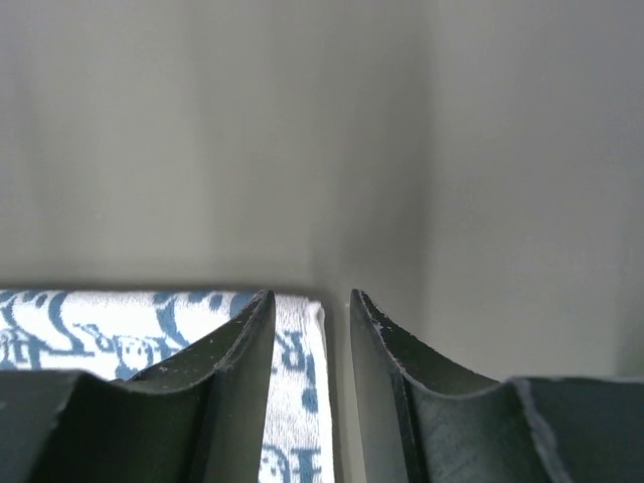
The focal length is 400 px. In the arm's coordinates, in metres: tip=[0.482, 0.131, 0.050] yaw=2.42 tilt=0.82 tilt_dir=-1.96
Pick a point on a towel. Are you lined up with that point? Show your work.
Towel: at (108, 334)
Where the gripper would land if lowered straight down: (334, 283)
Error right in the image ≈ -0.124 m
Error up in the image ≈ -0.036 m
Image right, in the arm's axes = (cos(yaw), sin(yaw)) = (cos(2.42), sin(2.42)) = (-0.751, 0.661)
Image up, in the arm's axes = (-sin(yaw), cos(yaw)) = (-0.661, -0.751)
Move = error right · image right + error up · image up = -0.124 · (-0.751, 0.661) + (-0.036) · (-0.661, -0.751) = (0.117, -0.055) m
New position = tip + move = (0.482, 0.131) + (0.117, -0.055) = (0.599, 0.076) m
Distance to move = √(0.117² + (-0.055)²) = 0.129 m
Lined up (within 0.02 m)? 0.129 ≥ 0.02, so no
